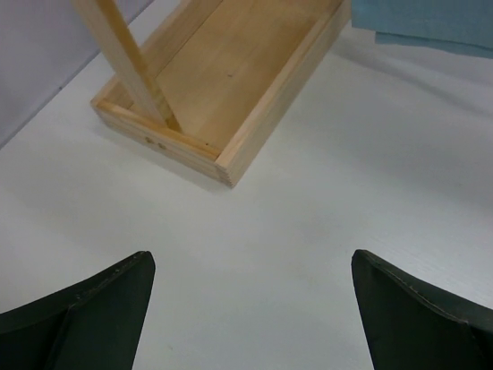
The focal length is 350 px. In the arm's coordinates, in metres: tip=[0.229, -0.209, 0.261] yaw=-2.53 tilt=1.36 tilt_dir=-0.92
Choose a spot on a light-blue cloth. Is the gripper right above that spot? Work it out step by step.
Light-blue cloth: at (489, 29)
Where the gripper would land: (294, 341)
Error right in the picture ≈ 0.240 m
Error up in the picture ≈ 0.313 m
Picture right, in the arm's axes = (cos(yaw), sin(yaw)) = (cos(-2.53), sin(-2.53)) = (-0.819, -0.574)
Picture up, in the arm's axes = (-sin(yaw), cos(yaw)) = (0.574, -0.819)
Move = error right · picture right + error up · picture up = 0.240 · (-0.819, -0.574) + 0.313 · (0.574, -0.819) = (-0.017, -0.394) m
Target = tip + move = (0.229, -0.209) + (-0.017, -0.394) = (0.212, -0.603) m
Length of the move = √((-0.017)² + (-0.394)²) = 0.394 m
Lined up (within 0.02 m)? 0.394 ≥ 0.02, so no
